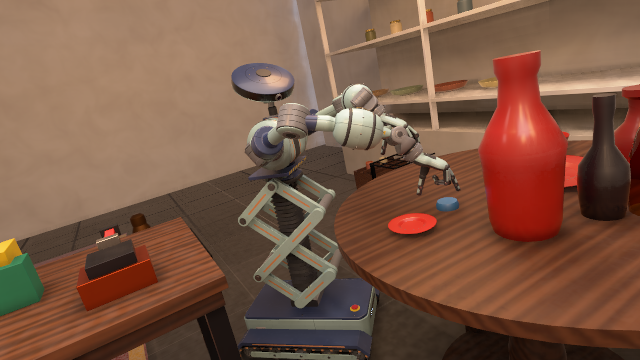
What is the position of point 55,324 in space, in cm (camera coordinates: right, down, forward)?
(-67.1, 36.7, 92.2)

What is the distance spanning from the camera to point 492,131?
33.54 inches

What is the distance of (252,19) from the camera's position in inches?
233.53

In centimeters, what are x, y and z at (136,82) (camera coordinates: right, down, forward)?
(-264.3, -140.4, 523.1)

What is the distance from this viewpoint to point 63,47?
15.607 feet

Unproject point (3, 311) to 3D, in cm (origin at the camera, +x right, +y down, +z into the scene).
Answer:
(-89.5, 37.2, 102.7)

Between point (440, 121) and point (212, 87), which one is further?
point (212, 87)

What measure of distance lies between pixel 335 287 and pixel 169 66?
478.0 cm

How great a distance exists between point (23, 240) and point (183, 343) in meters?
4.151

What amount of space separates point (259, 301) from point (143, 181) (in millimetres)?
4290

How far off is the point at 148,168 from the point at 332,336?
4726mm

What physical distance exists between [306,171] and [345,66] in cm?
172.7

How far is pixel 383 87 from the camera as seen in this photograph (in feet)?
15.524

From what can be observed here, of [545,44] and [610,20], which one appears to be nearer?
[610,20]

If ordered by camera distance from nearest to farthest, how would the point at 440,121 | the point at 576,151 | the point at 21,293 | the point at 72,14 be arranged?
the point at 21,293
the point at 576,151
the point at 440,121
the point at 72,14

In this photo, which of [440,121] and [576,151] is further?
[440,121]

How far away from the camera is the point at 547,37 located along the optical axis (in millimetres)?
2898

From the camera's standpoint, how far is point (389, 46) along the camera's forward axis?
4.411m

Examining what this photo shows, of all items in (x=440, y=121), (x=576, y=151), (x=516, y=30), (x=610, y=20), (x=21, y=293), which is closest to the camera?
(x=21, y=293)

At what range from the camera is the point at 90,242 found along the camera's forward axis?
410.9 centimetres

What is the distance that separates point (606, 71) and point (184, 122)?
16.866 ft

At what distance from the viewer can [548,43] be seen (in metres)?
2.905

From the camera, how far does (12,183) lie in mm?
4691
